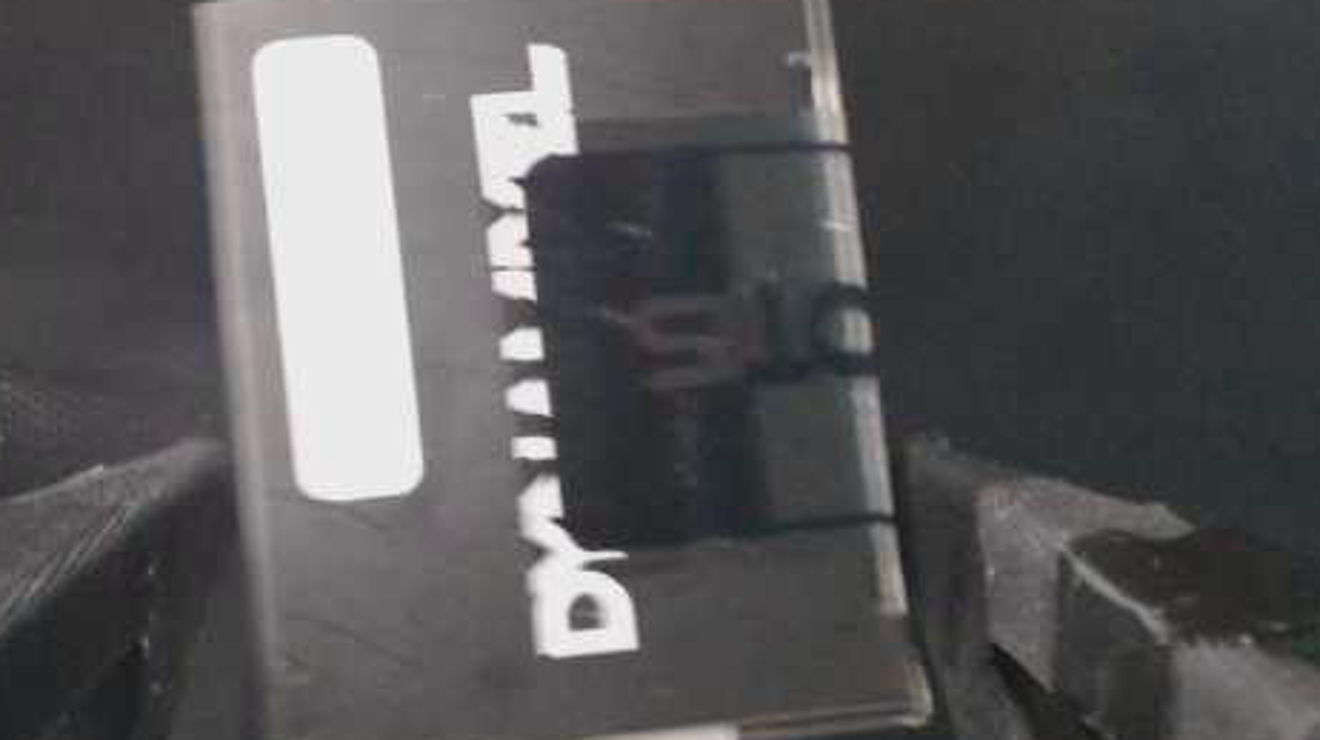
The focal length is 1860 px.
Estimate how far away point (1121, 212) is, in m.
0.207
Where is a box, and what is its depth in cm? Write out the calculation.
Location: (544, 298)
Endpoints: (232, 403), (874, 336)
Size in pixels = √((874 − 232)² + (403 − 336)²) = 645 px
Real size ≈ 4.9 cm
Depth = focal length × real size / size in pixels = 1860 × 4.9 / 645 = 14.1 cm
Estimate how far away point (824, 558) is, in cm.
13.8
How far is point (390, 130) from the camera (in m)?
0.140
